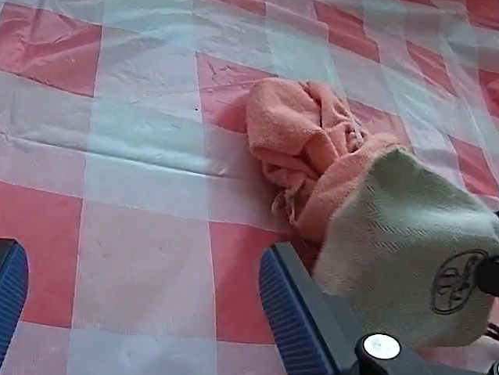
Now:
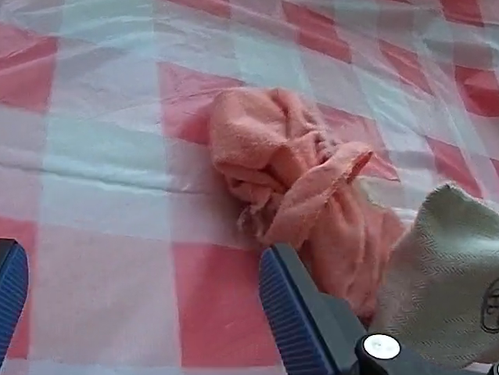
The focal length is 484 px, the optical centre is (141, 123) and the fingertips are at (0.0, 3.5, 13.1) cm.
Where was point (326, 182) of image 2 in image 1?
[356, 170]
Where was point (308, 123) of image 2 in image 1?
[339, 114]
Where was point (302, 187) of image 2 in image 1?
[334, 174]
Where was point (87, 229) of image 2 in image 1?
[128, 206]
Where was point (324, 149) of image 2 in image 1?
[354, 139]
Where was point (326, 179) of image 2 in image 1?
[356, 167]
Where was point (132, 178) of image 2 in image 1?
[172, 160]
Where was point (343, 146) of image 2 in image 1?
[372, 137]
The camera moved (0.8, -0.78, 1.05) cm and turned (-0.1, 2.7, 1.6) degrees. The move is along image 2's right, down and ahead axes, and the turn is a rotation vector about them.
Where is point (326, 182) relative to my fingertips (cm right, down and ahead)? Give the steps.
Match in image 1: (356, 170)
Lens distortion: too large to triangulate
Estimated depth ≈ 19.2 cm
Right of the camera ≈ 7.8 cm
Down from the camera ≈ 2.5 cm
From the fingertips = (right, down, depth) − fingertips = (7.8, 2.5, 19.2) − (0.0, 3.5, 13.1) = (7.8, -1.0, 6.1) cm
Would closing now pinch that exact spot? no
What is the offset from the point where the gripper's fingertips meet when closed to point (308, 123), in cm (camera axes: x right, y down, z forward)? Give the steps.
Match in image 1: (339, 114)
Lens distortion: significant, but it mostly cancels in the depth
Without the rotation = (339, 114) rotated by (0.1, -2.7, -1.6) degrees = (313, 108)
Parallax in y = 108 − 123 = -15 px
Pixels from centre = 108 − 123 = -15 px
Depth = (focal length × move down − pixels from centre × move ahead) ÷ parallax = (484 × (-0.78) − (-15) × 1.05) ÷ (-15) = (-377.52 − (-15.75)) ÷ (-15) = -361.77 ÷ (-15) = 24.1 cm
Right of the camera ≈ 8.7 cm
Down from the camera ≈ 0.0 cm
From the fingertips = (right, down, depth) − fingertips = (8.7, 0.0, 24.1) − (0.0, 3.5, 13.1) = (8.7, -3.5, 11.0) cm
Would closing now pinch that exact spot? no
